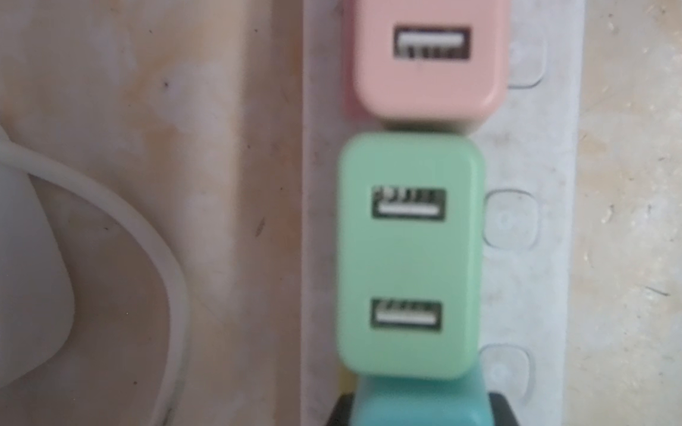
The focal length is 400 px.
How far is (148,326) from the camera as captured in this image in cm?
17.1

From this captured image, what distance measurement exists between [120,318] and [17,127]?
7.5 cm

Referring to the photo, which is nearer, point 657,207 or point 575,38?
point 575,38

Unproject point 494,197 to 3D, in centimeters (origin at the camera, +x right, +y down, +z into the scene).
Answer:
(4.3, -0.4, 10.5)

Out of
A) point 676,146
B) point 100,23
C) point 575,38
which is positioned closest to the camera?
point 575,38

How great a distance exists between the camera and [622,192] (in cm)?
12.3

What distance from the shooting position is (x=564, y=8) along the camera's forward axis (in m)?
0.096

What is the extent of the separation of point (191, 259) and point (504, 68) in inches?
5.31

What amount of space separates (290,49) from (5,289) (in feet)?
0.378

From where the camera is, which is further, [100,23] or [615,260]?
[100,23]

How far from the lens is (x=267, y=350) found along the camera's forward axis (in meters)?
0.161

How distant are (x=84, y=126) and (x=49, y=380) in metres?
0.092

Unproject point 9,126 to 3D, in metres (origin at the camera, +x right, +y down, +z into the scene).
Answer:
(-0.118, -0.031, 0.173)

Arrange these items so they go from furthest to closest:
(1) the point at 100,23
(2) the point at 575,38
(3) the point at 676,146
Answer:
(1) the point at 100,23
(3) the point at 676,146
(2) the point at 575,38

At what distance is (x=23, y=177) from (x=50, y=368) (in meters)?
0.069

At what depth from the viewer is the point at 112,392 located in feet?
0.582

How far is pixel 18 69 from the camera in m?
0.169

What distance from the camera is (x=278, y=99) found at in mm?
148

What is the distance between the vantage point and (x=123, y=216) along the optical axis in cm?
16.1

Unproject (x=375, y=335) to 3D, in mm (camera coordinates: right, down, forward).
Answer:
(7, 20, 70)

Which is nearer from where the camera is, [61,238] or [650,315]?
[650,315]

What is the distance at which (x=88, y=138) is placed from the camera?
166 mm
